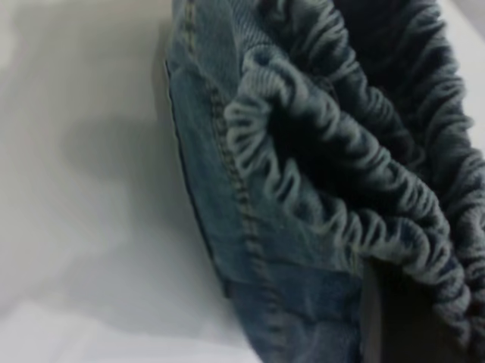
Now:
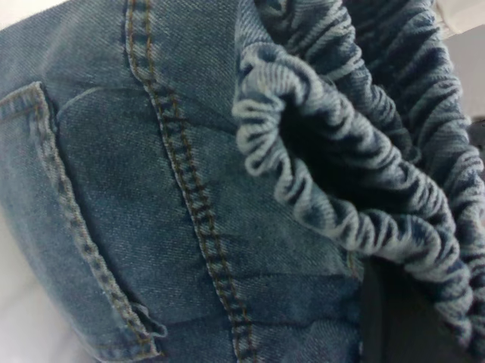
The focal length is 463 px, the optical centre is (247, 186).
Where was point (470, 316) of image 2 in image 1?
on the gripper
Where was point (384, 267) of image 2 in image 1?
on the gripper
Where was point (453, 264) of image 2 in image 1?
moved
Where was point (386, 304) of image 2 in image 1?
on the gripper
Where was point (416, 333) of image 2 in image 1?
on the gripper
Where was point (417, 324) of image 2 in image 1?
on the gripper
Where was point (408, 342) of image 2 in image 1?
on the gripper
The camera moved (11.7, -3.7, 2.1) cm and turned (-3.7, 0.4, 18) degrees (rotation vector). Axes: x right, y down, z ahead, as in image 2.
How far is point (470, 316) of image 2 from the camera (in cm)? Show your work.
Same point in image 1: it moves with the camera, so can't triangulate
Depth by eye ≈ 10.1 cm
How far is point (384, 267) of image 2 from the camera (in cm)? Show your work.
Same point in image 1: it moves with the camera, so can't triangulate
Depth by eye ≈ 11.8 cm
